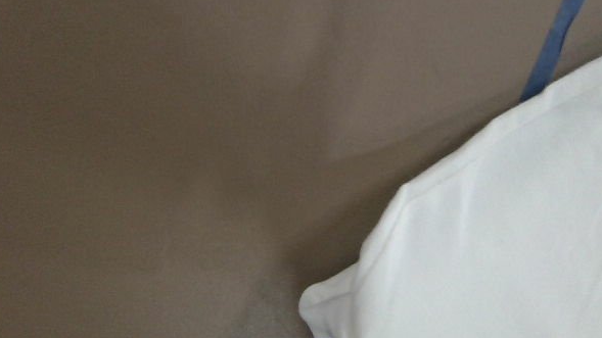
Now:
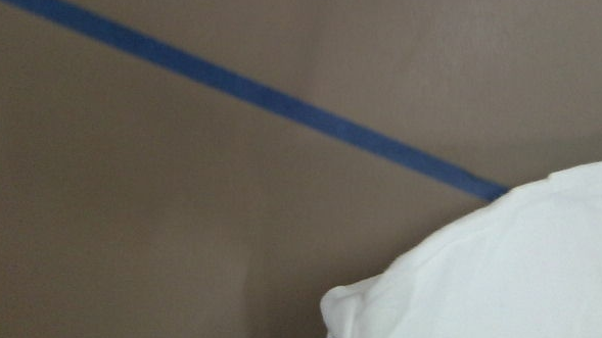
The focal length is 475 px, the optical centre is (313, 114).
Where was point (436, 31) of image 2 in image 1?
out of view
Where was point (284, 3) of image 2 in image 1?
out of view
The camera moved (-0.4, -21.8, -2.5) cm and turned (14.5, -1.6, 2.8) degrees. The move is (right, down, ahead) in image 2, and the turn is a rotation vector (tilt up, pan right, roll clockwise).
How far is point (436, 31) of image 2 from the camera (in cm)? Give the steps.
Same point in image 1: out of view, so can't triangulate
Estimated depth ≈ 23.5 cm
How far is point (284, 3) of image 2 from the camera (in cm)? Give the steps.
Same point in image 1: out of view, so can't triangulate
Estimated depth ≈ 21.9 cm
